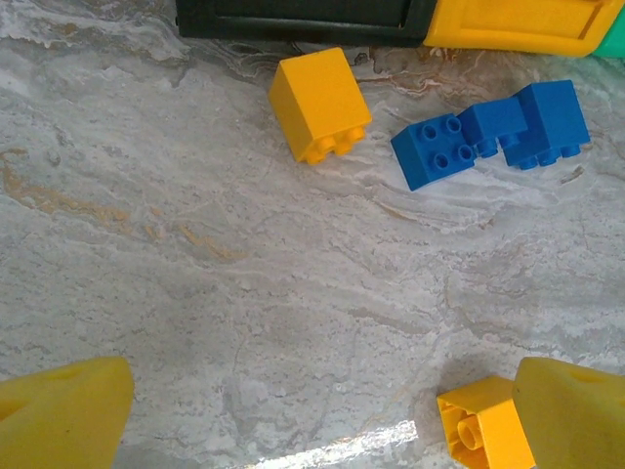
Question: In a mirrored, selfie-style preview of this shot, which way from the blue brick located at (491, 121) is the yellow cube located at (315, 97): left or right?
Answer: Right.

Question: In which direction, rightward or leftward from the camera, would a sideways sweep of the yellow cube located at (315, 97) bring it into contact with the blue brick located at (491, 121)?
Answer: Rightward.

